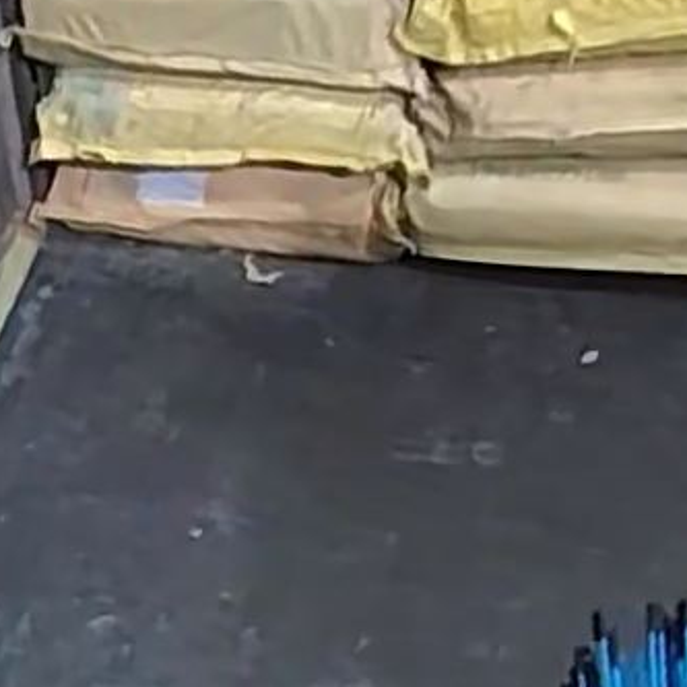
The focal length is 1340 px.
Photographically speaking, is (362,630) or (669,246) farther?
(669,246)

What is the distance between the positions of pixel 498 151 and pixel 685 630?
0.778 m

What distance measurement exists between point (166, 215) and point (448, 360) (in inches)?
13.98

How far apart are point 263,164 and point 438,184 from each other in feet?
0.611

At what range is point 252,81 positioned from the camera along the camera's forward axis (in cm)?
137.2

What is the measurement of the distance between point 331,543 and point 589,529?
23.0cm

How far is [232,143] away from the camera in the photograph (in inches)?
54.79

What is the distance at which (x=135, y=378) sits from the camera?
1.345 meters

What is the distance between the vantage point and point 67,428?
4.319 feet

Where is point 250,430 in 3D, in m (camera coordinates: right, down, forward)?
(-0.092, 0.085, 1.320)

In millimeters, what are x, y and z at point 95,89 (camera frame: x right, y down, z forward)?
(-260, -268, 1386)

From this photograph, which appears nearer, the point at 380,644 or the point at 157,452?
the point at 380,644

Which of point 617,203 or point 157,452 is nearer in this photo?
point 157,452

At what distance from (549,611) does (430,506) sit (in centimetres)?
14.2

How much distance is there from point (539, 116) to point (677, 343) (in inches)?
10.54

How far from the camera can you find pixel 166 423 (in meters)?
1.307

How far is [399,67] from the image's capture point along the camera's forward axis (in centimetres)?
135.4

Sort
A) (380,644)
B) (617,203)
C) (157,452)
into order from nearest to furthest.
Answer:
(380,644) → (157,452) → (617,203)

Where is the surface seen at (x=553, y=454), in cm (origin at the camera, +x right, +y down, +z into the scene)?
(19.3, 10.3, 128.4)

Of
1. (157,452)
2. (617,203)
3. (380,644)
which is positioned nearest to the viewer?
(380,644)

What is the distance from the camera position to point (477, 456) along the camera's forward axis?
1266 mm

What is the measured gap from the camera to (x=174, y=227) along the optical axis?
1508 millimetres

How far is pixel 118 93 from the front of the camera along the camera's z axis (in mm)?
1377
